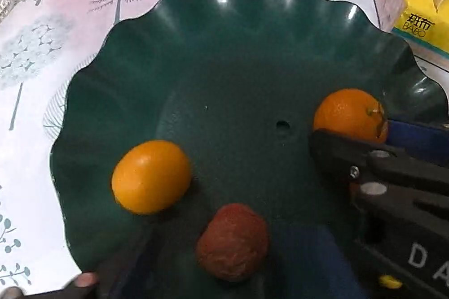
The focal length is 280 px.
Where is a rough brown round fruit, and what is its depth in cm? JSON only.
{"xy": [232, 242], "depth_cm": 10.1}
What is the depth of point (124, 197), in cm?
11.1
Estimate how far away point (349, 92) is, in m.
0.128
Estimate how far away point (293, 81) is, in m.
0.165
